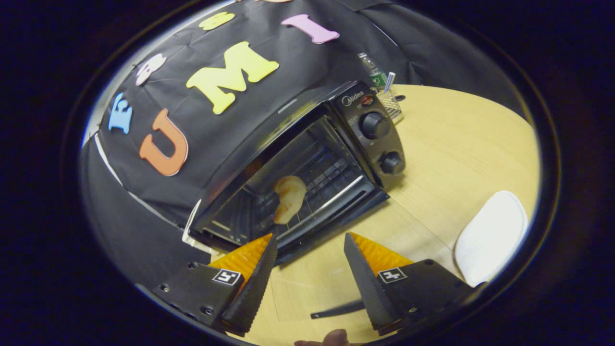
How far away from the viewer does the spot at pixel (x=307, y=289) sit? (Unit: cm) 19.8 centimetres
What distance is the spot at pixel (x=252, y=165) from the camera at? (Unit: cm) 15.4 centimetres
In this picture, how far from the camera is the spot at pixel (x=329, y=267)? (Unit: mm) 212 millimetres
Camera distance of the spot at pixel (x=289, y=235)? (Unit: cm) 24.9 centimetres
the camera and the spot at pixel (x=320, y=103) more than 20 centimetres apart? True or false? False
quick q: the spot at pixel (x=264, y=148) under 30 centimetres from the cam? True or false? True
